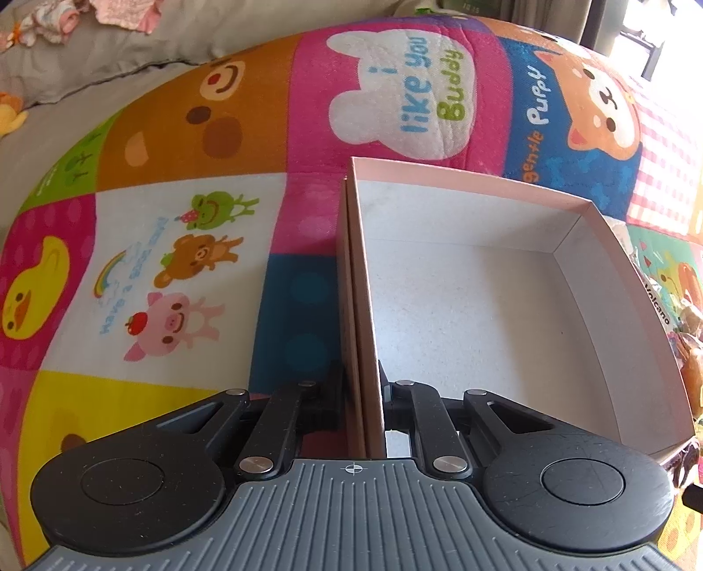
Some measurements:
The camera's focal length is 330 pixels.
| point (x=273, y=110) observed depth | 23.7 centimeters |
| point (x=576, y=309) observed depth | 20.7 centimeters |
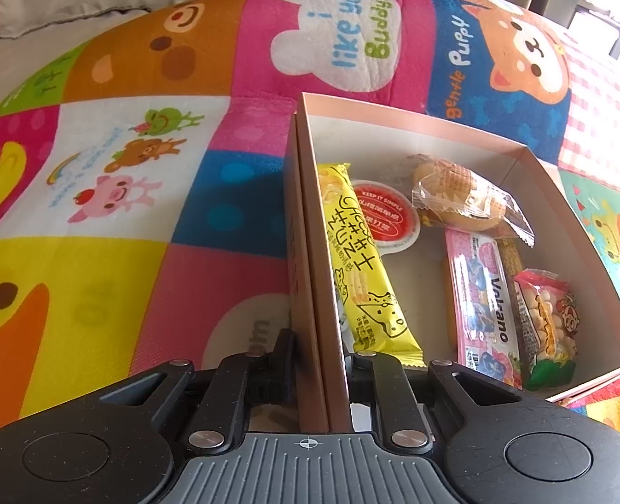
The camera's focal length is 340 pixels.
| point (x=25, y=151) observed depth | 27.5 centimeters |
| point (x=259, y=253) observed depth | 19.8 centimeters |
